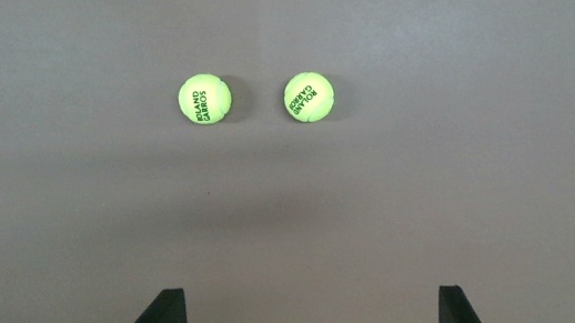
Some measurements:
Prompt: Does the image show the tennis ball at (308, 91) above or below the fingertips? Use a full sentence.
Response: The tennis ball at (308, 91) appears above the fingertips in the image.

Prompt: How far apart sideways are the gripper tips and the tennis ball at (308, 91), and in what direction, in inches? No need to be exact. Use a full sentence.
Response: The off-center distance of the tennis ball at (308, 91) from the gripper centerline is 1in left.

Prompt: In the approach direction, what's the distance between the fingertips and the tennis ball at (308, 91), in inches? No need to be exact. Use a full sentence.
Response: Along the tool axis, the tennis ball at (308, 91) sits beyond the tool tip by 16in.

